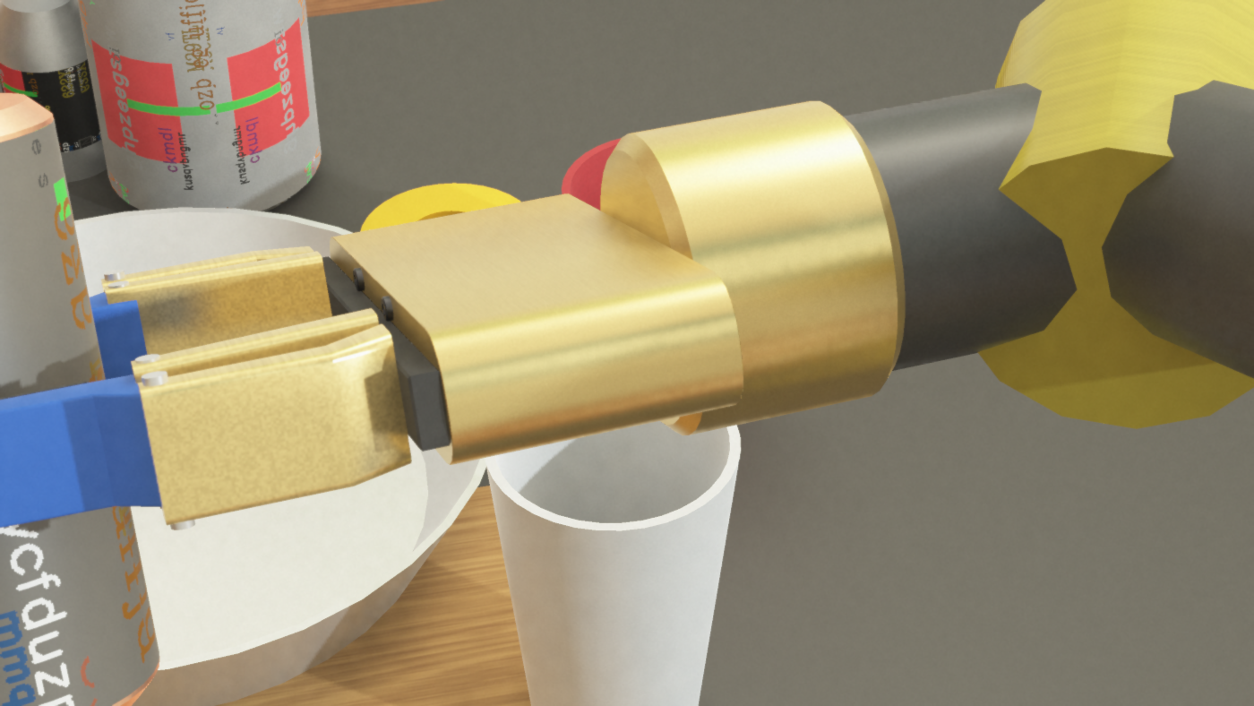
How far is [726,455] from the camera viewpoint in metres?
0.653

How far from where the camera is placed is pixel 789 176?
46.4 cm

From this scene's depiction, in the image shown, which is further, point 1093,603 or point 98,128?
point 98,128

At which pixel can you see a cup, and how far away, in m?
[615, 579], 0.634 m

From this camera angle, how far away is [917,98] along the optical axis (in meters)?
1.001

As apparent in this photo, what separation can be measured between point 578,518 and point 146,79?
293 mm

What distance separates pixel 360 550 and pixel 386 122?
27.4cm

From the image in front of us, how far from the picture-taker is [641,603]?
0.642 meters

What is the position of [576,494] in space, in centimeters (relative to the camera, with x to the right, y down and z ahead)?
(-1.5, 4.3, 69.6)

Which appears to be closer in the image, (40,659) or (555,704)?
(40,659)

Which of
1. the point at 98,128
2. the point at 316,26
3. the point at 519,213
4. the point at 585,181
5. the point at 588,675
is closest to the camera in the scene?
the point at 519,213

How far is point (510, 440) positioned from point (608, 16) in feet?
2.174

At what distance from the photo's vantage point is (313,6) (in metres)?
2.804

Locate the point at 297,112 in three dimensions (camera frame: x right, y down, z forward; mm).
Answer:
(-133, -97, 918)

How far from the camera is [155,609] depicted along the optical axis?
75.0 cm

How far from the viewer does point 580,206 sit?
1.689ft

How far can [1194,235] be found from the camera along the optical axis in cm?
44.6

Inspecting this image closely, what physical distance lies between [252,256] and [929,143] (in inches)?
6.03
